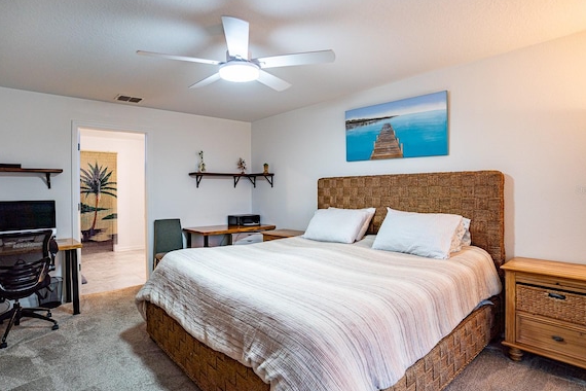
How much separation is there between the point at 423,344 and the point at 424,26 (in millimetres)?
1962

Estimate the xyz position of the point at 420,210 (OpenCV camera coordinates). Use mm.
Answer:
(1215, 140, 3179)

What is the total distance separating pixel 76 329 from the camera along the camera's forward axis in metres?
2.96

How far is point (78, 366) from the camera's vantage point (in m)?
2.33

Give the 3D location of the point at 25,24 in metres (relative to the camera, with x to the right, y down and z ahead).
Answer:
(-1.73, -1.11, 2.09)

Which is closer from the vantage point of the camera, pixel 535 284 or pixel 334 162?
pixel 535 284

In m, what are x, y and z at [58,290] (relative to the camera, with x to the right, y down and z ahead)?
(-2.57, 1.04, 3.59)

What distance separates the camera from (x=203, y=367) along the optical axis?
1952mm

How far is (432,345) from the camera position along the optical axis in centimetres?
176

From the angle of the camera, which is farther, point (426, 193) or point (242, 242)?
point (242, 242)

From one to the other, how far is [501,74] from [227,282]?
2.70 meters

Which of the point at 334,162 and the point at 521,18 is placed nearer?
the point at 521,18

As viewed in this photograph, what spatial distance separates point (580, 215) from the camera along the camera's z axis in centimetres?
243

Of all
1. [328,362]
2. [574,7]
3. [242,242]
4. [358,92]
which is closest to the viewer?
[328,362]

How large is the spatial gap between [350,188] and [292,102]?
1340mm

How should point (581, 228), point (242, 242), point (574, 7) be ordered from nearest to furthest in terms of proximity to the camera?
1. point (574, 7)
2. point (581, 228)
3. point (242, 242)

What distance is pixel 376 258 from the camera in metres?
2.54

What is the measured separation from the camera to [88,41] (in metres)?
2.35

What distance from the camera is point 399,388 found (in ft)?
5.08

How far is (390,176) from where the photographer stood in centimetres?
344

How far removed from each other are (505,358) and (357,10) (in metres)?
2.62

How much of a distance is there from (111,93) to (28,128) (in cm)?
96

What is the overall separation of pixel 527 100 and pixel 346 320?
239 centimetres
